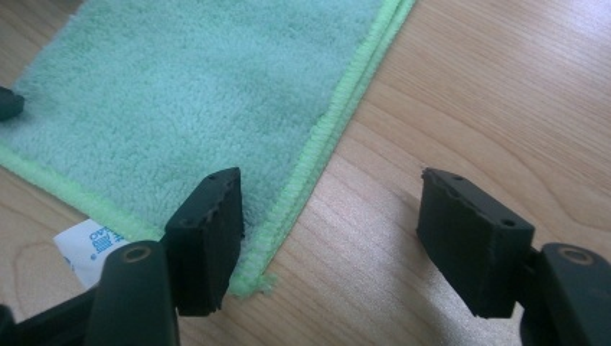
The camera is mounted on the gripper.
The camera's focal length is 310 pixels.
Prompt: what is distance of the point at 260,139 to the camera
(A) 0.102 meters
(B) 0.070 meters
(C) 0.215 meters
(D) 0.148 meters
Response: (A) 0.102 meters

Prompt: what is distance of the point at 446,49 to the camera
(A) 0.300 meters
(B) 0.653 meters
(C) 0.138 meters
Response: (C) 0.138 meters

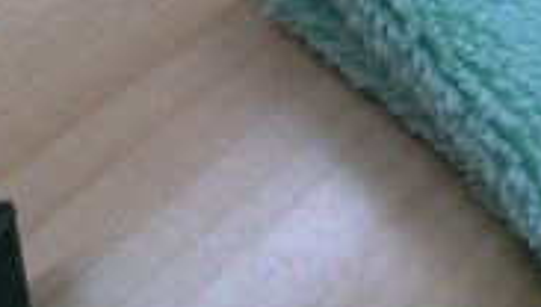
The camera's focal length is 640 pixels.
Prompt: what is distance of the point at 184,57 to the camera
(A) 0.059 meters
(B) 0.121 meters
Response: (B) 0.121 meters

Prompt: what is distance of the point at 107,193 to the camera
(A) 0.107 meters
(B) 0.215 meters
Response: (A) 0.107 meters

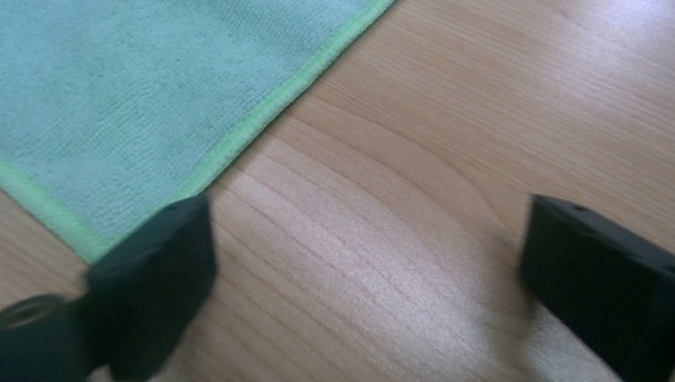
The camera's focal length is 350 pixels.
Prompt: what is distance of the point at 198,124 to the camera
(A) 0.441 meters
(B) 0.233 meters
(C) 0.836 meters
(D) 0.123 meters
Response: (D) 0.123 meters

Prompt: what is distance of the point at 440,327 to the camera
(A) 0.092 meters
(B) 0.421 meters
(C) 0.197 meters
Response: (A) 0.092 meters

